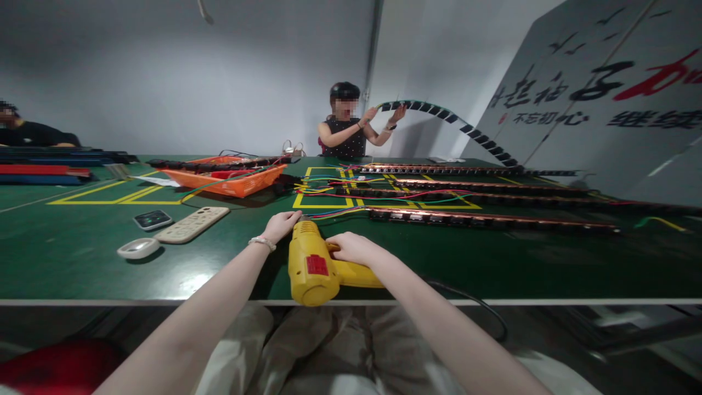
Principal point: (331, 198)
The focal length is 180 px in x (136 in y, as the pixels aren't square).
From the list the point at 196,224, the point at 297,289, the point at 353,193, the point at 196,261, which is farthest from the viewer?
the point at 353,193

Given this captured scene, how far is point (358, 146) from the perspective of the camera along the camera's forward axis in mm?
1340

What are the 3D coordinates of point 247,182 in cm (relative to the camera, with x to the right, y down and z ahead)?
(-28.9, -7.1, 60.5)

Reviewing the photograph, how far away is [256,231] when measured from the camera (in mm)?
436

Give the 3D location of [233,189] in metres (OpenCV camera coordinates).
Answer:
(-0.321, -0.038, 0.576)

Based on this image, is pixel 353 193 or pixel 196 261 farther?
pixel 353 193

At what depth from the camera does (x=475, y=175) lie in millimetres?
891

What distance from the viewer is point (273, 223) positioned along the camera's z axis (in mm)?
394

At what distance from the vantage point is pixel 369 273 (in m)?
0.28

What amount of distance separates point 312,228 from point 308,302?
0.549ft

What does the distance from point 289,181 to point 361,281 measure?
1.832 feet

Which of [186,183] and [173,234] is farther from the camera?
[186,183]

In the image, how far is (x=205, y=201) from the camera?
57.5 centimetres

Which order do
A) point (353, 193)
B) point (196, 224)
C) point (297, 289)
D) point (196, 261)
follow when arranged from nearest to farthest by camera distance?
point (297, 289) → point (196, 261) → point (196, 224) → point (353, 193)

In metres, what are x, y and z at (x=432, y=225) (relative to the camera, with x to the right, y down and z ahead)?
(0.272, 0.099, 0.477)

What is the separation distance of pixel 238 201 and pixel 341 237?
0.42 m

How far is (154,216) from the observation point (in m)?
0.46

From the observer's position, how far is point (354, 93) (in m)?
1.12

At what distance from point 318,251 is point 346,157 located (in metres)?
1.17

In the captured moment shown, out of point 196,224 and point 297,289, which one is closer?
point 297,289

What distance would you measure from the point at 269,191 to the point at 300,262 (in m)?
0.46

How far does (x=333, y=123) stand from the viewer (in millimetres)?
1276

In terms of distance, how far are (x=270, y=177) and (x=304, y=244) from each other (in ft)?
1.55
